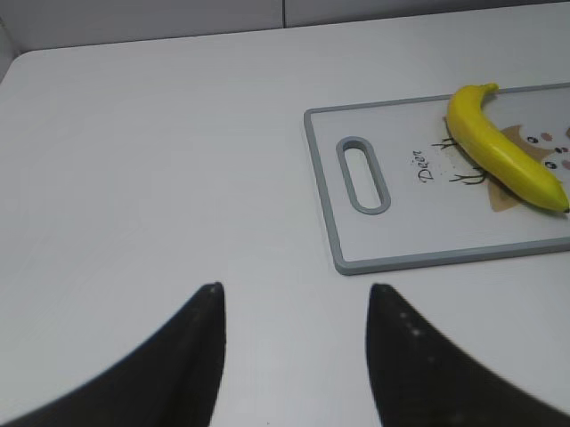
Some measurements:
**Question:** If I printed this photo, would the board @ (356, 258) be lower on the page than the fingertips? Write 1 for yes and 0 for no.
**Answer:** 0

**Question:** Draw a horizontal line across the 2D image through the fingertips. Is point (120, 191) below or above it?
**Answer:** above

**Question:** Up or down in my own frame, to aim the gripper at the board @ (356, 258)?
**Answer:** down

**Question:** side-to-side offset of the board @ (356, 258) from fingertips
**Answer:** 0.058 metres to the right

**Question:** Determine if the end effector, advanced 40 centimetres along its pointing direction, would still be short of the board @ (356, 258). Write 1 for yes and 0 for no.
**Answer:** 0

